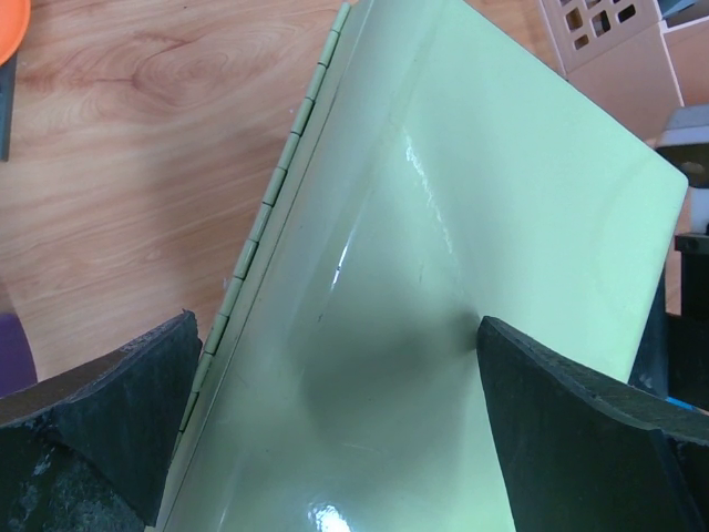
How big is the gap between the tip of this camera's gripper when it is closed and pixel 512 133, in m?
0.08

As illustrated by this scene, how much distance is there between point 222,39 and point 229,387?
0.27 metres

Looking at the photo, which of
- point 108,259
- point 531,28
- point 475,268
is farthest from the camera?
point 531,28

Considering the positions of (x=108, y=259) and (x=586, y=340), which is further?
(x=108, y=259)

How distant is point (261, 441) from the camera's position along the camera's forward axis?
124mm

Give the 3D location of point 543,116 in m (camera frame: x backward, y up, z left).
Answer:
(-0.156, 0.048, -0.061)

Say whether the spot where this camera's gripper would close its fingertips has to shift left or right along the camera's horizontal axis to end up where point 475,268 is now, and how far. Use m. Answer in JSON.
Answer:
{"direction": "right", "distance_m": 0.043}

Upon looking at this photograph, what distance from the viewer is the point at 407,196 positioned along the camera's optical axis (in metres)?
0.14

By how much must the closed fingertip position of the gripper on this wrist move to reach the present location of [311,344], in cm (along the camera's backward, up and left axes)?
(2.1, -0.2, 0.6)

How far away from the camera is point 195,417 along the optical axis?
0.13 m

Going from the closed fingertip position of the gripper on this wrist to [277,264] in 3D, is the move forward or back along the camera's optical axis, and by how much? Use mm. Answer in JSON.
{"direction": "back", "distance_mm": 21}

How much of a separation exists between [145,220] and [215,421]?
21.6cm

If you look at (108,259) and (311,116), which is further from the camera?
(108,259)

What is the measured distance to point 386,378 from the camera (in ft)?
0.45

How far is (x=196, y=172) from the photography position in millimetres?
311

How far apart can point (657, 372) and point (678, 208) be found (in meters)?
0.11

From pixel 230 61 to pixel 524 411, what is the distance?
0.964 ft

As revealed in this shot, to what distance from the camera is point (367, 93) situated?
132mm

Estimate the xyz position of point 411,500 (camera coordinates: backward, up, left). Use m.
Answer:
(-0.143, -0.071, -0.017)

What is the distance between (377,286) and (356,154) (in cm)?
3.7

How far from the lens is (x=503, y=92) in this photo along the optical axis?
150 mm

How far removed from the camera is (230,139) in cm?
31.7

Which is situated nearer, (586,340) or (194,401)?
(194,401)

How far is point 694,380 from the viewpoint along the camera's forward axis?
0.830 ft

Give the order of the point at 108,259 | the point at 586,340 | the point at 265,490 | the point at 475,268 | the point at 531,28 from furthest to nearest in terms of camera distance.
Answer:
the point at 531,28 > the point at 108,259 > the point at 586,340 > the point at 475,268 > the point at 265,490

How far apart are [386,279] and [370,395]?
0.108ft

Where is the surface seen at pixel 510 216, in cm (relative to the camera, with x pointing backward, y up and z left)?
(-15.4, 1.6, -4.9)
